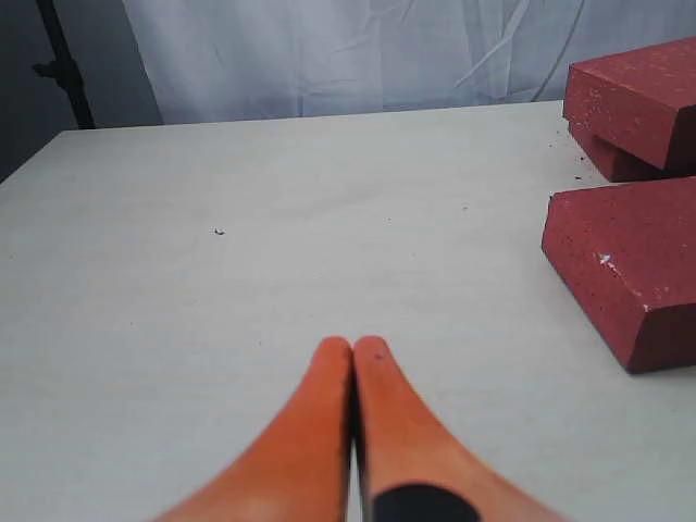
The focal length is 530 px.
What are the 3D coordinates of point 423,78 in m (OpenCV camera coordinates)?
(0.095, -0.195, 0.664)

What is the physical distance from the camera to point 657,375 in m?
0.308

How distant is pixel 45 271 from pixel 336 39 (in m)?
0.407

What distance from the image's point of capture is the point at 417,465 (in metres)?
0.069

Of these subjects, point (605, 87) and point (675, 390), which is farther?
point (605, 87)

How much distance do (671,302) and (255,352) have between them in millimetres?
241

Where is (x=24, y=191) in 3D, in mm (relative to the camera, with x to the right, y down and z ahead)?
(-335, -46, 562)

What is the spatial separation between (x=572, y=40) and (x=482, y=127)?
16.3 centimetres

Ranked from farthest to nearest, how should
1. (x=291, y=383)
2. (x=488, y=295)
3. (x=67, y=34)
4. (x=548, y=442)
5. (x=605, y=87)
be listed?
(x=67, y=34), (x=605, y=87), (x=488, y=295), (x=291, y=383), (x=548, y=442)

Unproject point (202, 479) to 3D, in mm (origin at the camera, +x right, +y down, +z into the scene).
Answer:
(-74, 126, 280)

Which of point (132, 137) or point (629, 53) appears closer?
point (629, 53)

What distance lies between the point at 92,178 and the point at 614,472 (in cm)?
53.7

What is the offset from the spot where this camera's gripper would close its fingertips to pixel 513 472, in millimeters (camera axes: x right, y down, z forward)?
(81, 85, 148)

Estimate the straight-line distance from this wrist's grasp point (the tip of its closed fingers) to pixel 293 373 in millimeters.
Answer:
222

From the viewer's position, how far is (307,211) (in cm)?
48.7

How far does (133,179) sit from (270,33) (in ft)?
0.795

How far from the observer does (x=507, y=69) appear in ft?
2.148

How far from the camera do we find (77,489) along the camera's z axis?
0.918 feet

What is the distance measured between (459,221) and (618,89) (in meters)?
0.158

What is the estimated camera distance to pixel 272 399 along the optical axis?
12.49 inches

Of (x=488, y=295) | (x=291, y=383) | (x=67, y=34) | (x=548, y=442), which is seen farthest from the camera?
(x=67, y=34)

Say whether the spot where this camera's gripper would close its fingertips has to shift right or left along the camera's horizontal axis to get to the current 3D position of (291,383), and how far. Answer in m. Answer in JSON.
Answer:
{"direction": "left", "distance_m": 0.035}

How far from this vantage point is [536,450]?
277 mm

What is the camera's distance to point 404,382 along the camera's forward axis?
0.095 metres

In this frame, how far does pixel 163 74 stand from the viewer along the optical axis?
0.694 m

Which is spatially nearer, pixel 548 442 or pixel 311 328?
pixel 548 442

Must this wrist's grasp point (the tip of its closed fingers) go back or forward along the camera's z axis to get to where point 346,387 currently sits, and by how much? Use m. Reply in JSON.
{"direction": "back", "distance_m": 0.027}
